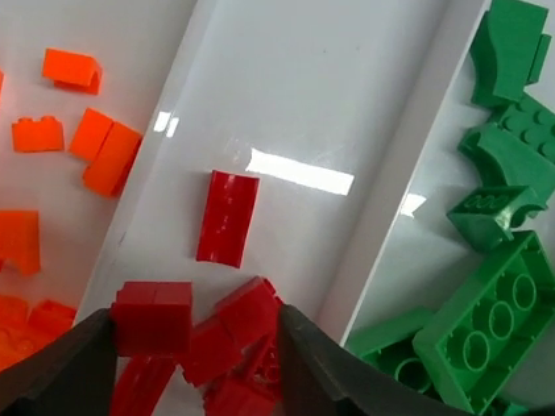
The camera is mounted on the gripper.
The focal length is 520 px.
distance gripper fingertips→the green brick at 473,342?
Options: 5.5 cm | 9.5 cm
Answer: 9.5 cm
